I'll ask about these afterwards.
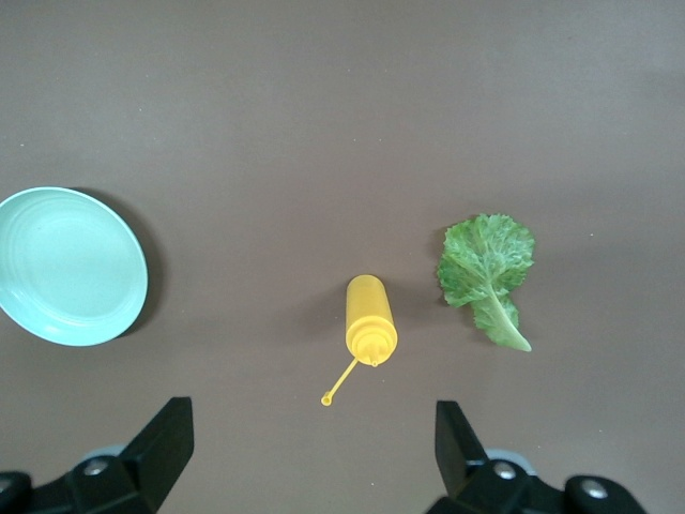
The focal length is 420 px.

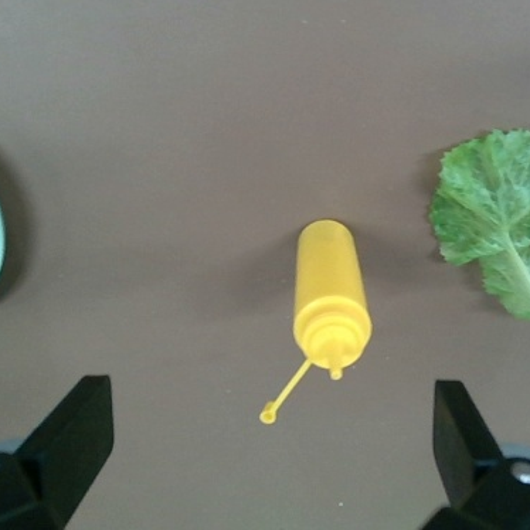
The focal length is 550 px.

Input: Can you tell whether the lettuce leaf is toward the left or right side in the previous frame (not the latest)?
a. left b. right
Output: b
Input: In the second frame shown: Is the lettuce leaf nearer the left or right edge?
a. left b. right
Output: b
